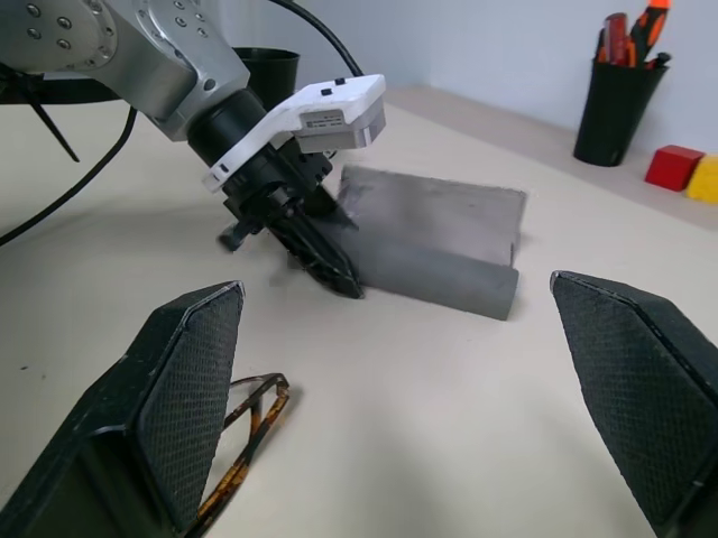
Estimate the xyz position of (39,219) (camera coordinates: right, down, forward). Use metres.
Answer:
(-0.239, -0.038, 0.332)

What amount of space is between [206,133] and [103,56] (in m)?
0.062

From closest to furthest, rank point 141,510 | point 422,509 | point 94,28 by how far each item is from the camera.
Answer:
point 141,510 < point 422,509 < point 94,28

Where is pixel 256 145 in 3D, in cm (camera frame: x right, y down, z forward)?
(-5.5, -7.0, 24.9)

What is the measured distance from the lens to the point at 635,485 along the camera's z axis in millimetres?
71

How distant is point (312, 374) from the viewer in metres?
0.230

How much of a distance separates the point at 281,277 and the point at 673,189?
0.469 meters

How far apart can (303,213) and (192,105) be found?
8.9 cm

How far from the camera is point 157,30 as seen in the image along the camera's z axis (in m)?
0.226

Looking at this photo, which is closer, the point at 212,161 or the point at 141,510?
the point at 141,510

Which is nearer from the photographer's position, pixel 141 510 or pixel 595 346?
pixel 141 510

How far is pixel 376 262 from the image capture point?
0.295 m

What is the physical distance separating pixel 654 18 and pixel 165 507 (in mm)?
639

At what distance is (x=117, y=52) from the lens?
0.227m

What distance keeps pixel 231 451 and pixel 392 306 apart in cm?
13.3

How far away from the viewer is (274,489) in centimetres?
17.8

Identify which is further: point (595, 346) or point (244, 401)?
point (244, 401)

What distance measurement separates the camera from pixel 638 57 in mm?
495

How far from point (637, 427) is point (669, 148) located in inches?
22.21

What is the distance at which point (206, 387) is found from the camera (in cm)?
7.7

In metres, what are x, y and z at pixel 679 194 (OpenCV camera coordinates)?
(0.367, -0.084, 0.492)

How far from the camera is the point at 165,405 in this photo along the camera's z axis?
0.205ft

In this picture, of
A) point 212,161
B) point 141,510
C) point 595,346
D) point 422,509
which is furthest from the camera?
point 212,161
